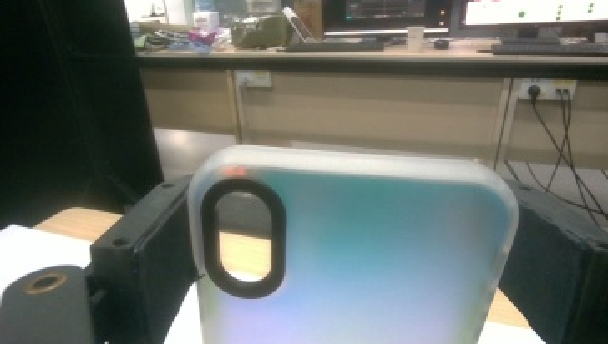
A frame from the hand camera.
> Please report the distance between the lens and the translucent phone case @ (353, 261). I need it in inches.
2.8 inches
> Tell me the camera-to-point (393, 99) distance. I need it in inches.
61.8 inches
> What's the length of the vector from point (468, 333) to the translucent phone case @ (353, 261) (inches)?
1.3 inches
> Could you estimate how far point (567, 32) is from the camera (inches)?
61.0 inches
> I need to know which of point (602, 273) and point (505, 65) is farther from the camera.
Point (505, 65)
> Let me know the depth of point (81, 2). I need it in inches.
50.4 inches
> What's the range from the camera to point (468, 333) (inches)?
3.1 inches
